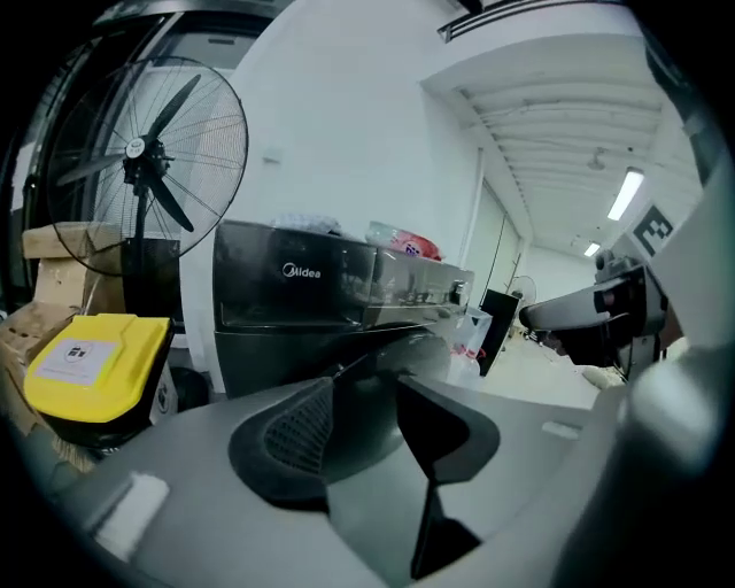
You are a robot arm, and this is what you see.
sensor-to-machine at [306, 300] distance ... 0.21 meters
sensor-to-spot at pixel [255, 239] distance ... 0.17 meters
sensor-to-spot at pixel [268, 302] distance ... 0.19 meters
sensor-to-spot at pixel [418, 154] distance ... 1.07 meters
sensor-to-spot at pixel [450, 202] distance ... 1.45 meters
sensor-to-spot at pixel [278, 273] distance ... 0.19 meters
